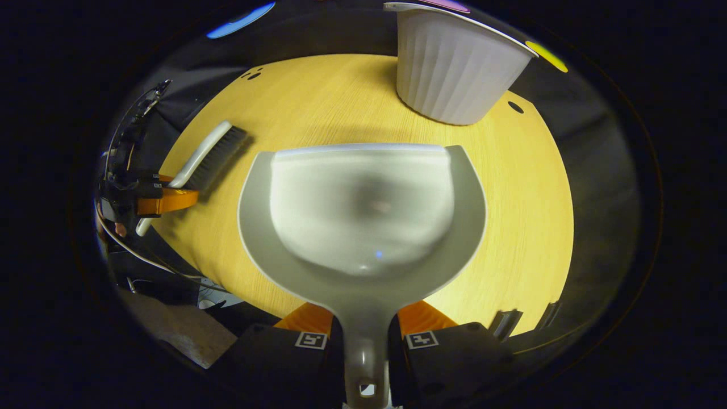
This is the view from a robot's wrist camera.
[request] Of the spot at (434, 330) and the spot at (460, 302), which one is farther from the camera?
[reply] The spot at (460, 302)
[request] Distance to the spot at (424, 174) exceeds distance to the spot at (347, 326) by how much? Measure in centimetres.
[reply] Around 7.9 centimetres
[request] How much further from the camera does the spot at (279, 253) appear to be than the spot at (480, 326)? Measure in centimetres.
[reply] Around 7.7 centimetres
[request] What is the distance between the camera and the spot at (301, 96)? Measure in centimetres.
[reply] Around 29.8 centimetres
